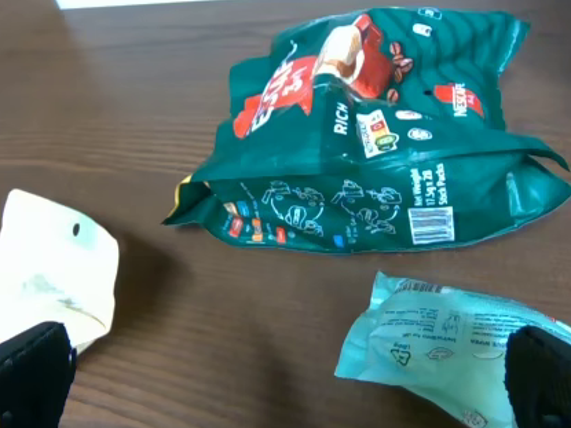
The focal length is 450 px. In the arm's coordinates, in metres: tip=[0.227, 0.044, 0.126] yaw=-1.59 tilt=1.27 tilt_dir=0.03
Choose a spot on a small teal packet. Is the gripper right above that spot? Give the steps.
Small teal packet: at (464, 348)
Where the gripper would land: below the picture
Gap right in the picture ≈ 0.062 m
Gap up in the picture ≈ 0.043 m
Picture right, in the arm's axes = (cos(yaw), sin(yaw)) = (cos(-1.59), sin(-1.59)) = (-0.019, -1.000)
Picture up, in the arm's axes = (-sin(yaw), cos(yaw)) = (1.000, -0.019)
Move = gap right · picture right + gap up · picture up = 0.062 · (-0.019, -1.000) + 0.043 · (1.000, -0.019) = (0.042, -0.063) m
New position = tip + move = (0.227, 0.044) + (0.042, -0.063) = (0.269, -0.019) m
Length of the move = √(0.042² + (-0.063)²) = 0.076 m
Lined up (within 0.02 m)? 0.076 ≥ 0.02, so no
